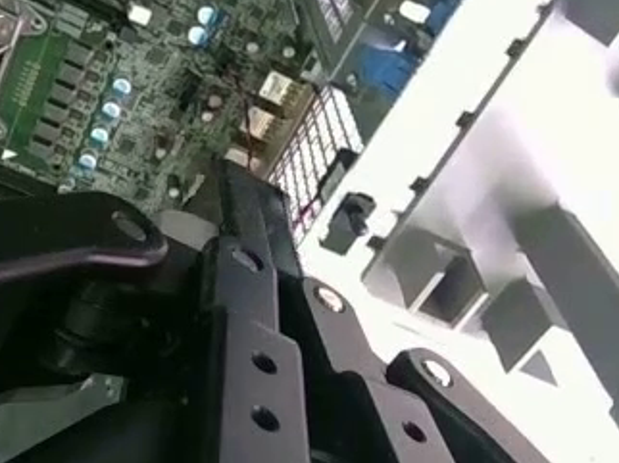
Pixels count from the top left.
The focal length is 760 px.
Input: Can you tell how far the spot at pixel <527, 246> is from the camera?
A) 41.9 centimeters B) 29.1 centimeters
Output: A
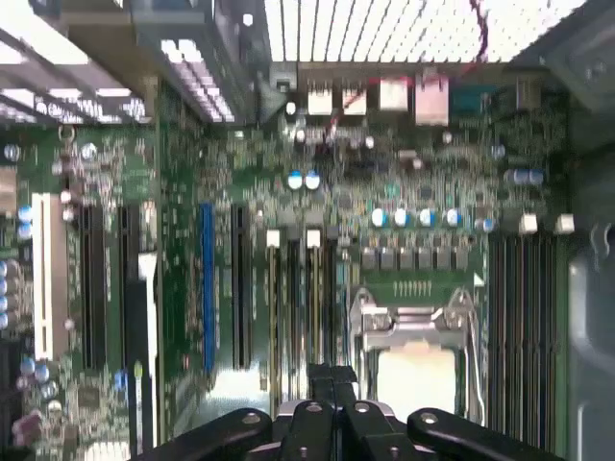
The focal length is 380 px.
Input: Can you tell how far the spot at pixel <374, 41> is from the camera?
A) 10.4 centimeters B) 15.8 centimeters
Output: B
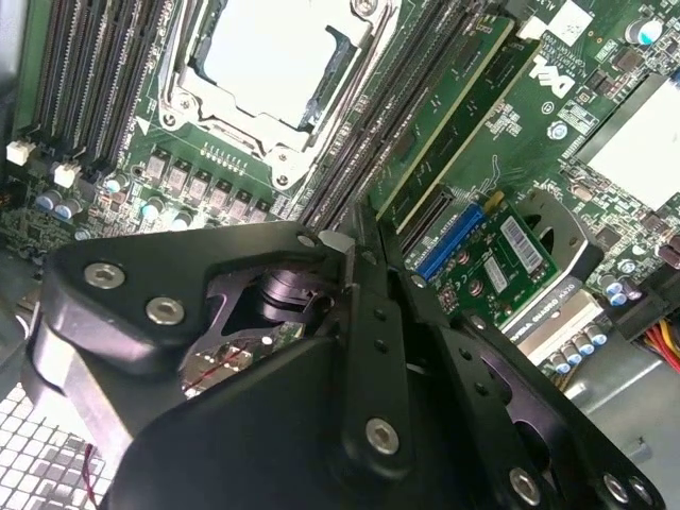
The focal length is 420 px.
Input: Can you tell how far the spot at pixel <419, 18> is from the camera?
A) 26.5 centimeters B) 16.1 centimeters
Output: B
